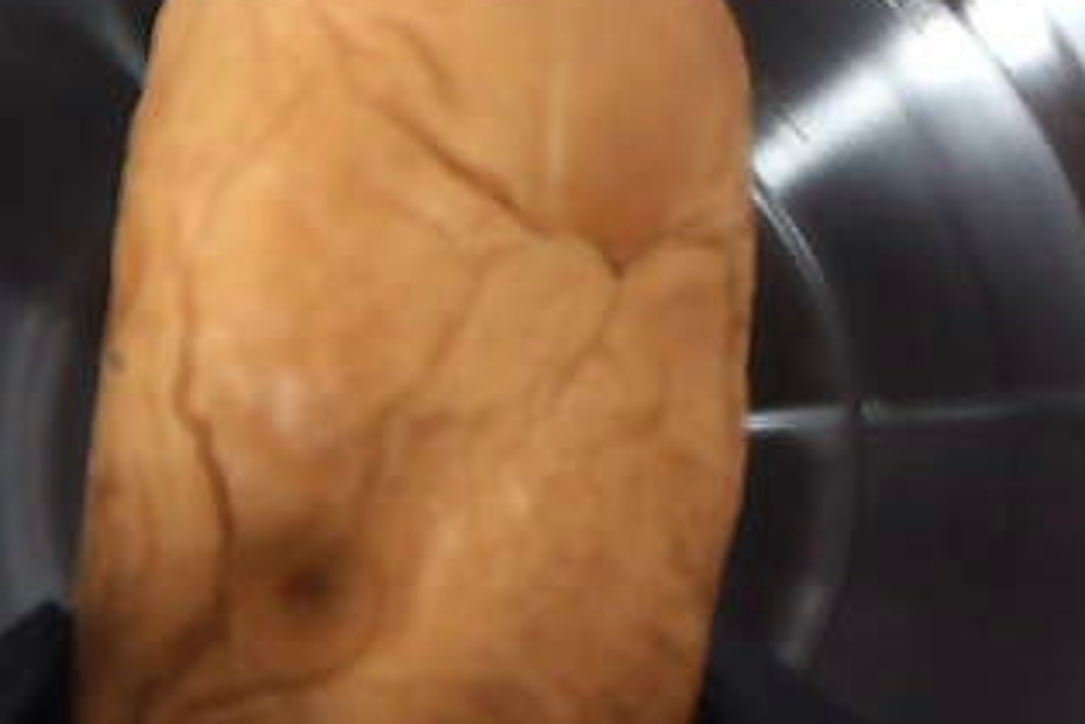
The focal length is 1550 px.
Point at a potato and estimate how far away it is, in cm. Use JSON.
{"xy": [415, 425], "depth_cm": 9.8}
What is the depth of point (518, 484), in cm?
9.8
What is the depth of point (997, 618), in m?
0.168
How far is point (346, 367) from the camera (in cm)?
9.7
